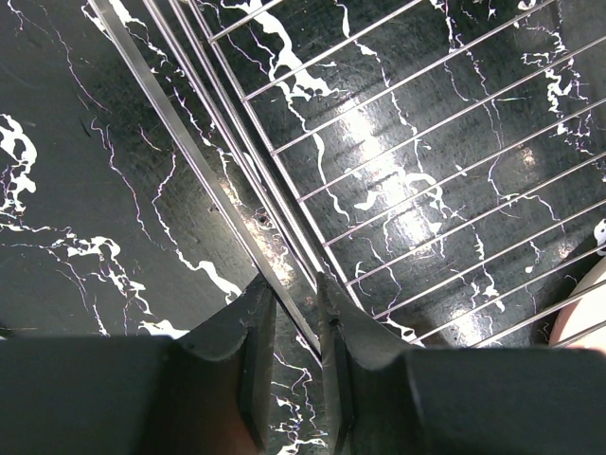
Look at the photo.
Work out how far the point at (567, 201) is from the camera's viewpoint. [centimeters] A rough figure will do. Maybe 25 centimeters.
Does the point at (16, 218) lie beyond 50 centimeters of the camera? Nope
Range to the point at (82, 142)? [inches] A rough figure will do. The camera is 8 inches from the point at (82, 142).
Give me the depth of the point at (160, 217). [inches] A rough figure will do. I'd say 9 inches.
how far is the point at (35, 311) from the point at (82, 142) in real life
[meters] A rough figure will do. approx 0.12 meters
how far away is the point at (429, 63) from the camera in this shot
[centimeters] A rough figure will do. Roughly 21 centimeters from the viewpoint.
